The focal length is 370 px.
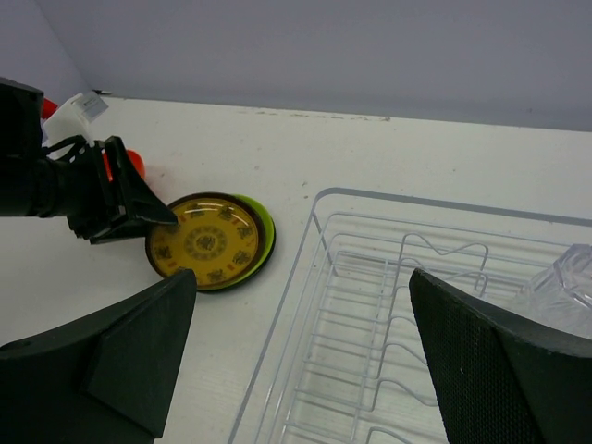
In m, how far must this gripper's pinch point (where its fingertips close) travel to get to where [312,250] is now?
0.33

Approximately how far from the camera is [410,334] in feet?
1.29

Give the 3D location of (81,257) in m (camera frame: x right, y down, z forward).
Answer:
(-0.319, 0.043, 0.518)

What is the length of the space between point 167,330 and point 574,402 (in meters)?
0.11

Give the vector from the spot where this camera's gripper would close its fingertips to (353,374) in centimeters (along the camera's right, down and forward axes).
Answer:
(5.3, 13.3, 22.4)

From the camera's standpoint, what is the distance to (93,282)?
0.49m

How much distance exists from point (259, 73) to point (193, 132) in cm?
16.4

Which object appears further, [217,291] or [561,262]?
[217,291]

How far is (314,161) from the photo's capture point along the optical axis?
0.58m

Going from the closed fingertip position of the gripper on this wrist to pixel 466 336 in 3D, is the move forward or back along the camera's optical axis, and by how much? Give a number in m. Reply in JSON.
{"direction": "back", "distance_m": 0.053}

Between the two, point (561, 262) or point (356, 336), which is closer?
point (561, 262)

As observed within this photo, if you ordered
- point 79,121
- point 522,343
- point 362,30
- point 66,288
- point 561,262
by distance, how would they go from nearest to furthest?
1. point 522,343
2. point 561,262
3. point 79,121
4. point 66,288
5. point 362,30

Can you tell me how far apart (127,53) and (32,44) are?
0.585 ft

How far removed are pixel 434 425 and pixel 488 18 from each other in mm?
516

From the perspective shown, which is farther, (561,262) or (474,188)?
(474,188)

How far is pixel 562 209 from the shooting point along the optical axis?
464 mm

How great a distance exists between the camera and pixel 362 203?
514 millimetres

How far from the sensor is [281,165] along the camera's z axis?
1.915ft

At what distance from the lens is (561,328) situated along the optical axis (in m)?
0.31

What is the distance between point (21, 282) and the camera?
50.5 cm

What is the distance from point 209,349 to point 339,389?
0.495 ft

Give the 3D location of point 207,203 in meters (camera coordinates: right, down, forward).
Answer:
(-0.136, -0.035, 0.515)

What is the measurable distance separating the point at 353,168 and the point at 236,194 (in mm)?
184

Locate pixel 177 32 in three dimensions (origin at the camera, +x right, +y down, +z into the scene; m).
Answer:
(-0.231, -0.356, 0.658)

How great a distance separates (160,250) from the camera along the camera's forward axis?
471mm

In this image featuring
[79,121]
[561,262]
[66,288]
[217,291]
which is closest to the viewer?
[561,262]

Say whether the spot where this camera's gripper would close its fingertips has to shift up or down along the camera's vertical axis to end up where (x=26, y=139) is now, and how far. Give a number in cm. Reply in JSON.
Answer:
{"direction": "up", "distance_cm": 9.3}
